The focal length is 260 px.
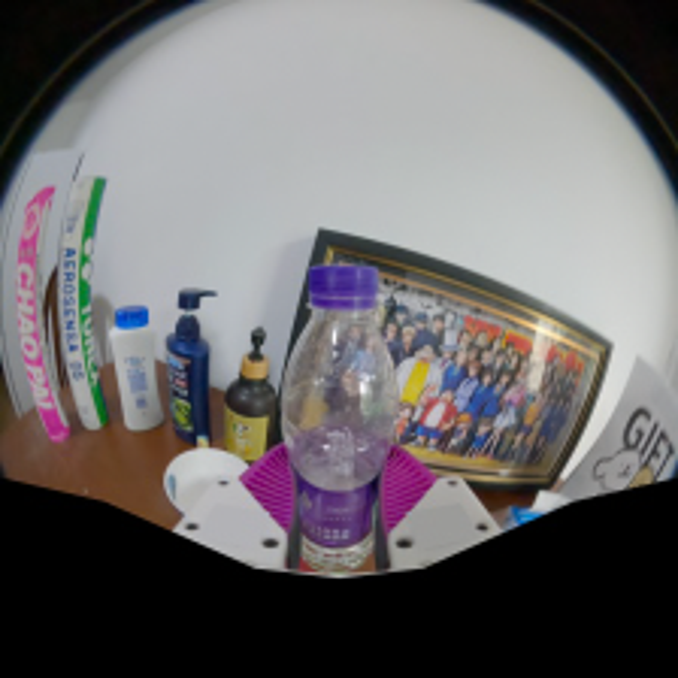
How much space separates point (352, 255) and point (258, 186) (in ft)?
0.718

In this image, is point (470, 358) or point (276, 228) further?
point (276, 228)

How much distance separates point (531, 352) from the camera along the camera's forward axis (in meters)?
0.347

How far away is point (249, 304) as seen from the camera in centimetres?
44.7

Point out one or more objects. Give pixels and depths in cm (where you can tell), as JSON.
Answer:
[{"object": "white bottle", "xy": [134, 364], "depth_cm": 28.7}, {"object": "dark pump bottle", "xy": [192, 361], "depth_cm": 29.8}, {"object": "white card", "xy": [634, 440]}, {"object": "clear plastic water bottle", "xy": [337, 410]}, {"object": "small amber jar", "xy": [252, 394], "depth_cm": 31.5}, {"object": "wooden table", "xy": [77, 464]}]

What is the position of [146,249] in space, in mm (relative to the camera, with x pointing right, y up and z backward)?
(-428, 194, -440)

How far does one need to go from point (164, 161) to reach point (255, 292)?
39.7 centimetres

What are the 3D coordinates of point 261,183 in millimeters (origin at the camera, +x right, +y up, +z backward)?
(-135, 265, -383)

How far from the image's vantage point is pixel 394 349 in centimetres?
37.2

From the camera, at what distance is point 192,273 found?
44.4cm

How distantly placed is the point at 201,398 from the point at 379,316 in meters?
0.277

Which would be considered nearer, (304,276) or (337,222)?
(337,222)

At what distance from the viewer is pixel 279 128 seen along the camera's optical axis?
34.8 cm

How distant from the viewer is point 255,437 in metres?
0.326

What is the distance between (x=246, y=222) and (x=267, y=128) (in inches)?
7.47

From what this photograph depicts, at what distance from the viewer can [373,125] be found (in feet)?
1.088

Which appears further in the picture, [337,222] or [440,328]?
[337,222]

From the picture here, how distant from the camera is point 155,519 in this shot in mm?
196
